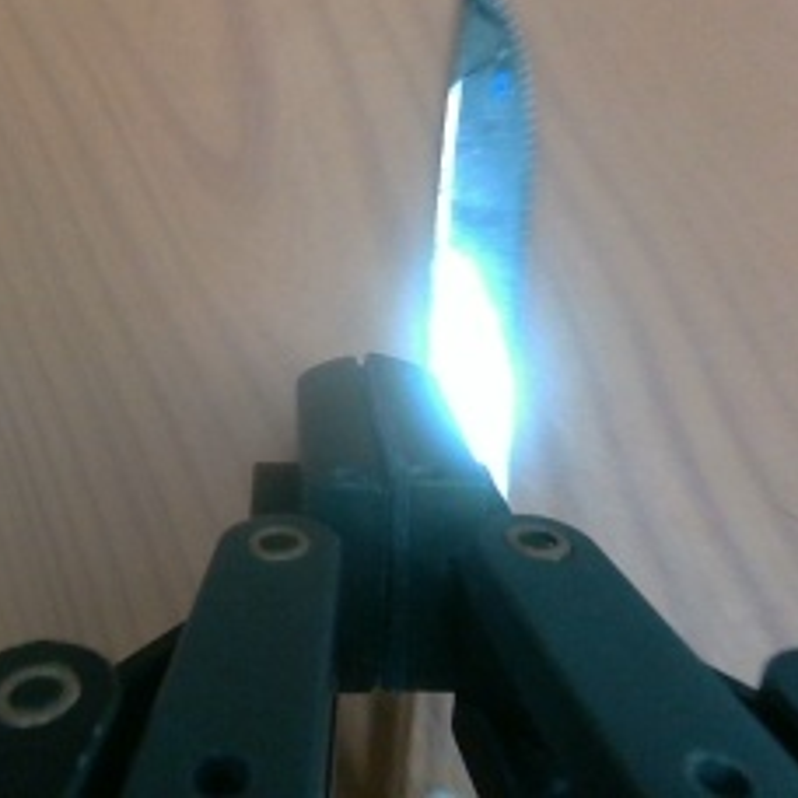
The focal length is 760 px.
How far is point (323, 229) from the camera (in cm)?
13.8
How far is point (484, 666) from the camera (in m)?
0.067
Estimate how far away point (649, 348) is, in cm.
13.0
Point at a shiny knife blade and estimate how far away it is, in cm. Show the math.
Location: (488, 162)
Edge pixels: (434, 226), (528, 233)
Apparent size = √((528 - 434)² + (233 - 226)²) = 94 px
True size ≈ 1.7 cm
Depth = focal length × true size / apparent size = 760 × 1.7 / 94 = 13.7 cm
